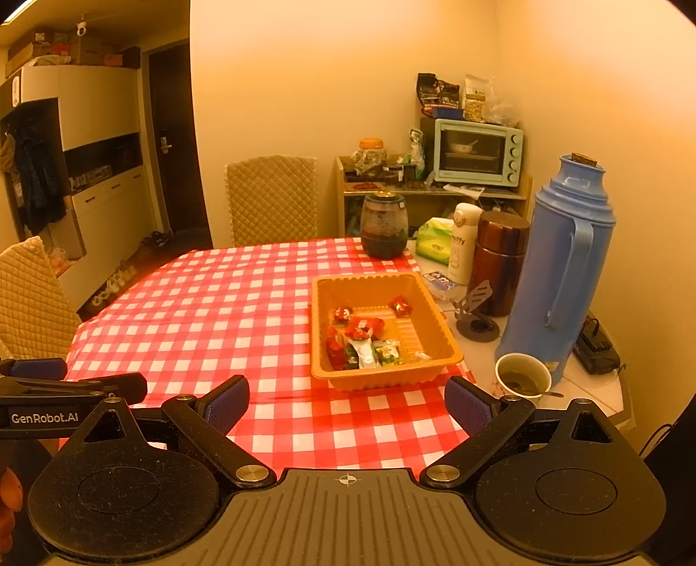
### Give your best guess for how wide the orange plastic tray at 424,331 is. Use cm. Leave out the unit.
21

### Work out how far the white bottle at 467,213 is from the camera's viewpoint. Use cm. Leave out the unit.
65

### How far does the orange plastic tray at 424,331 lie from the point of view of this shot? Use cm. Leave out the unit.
56

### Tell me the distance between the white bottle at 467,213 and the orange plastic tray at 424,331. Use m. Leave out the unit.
0.29

